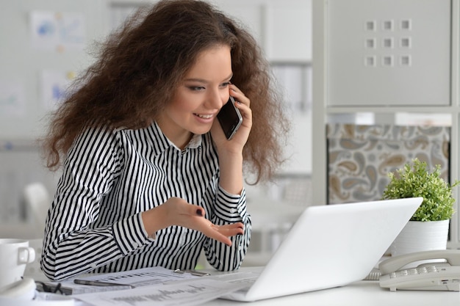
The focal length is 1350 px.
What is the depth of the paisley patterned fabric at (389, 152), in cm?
392.2
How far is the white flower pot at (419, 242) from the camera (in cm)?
302.0
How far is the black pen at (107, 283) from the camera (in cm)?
278.7
